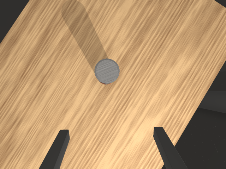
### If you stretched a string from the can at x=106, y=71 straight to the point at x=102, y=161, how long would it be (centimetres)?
Approximately 28.1 cm

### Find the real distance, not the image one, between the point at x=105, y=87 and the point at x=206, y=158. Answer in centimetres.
Approximately 52.2 cm

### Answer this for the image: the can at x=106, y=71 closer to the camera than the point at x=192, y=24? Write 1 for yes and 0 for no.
1

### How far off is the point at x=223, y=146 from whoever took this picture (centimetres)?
Approximately 60.7 cm

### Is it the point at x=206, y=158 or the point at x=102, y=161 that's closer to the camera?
The point at x=102, y=161

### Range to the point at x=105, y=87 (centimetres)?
Approximately 46.9 cm

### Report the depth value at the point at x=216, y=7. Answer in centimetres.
Approximately 49.1 cm

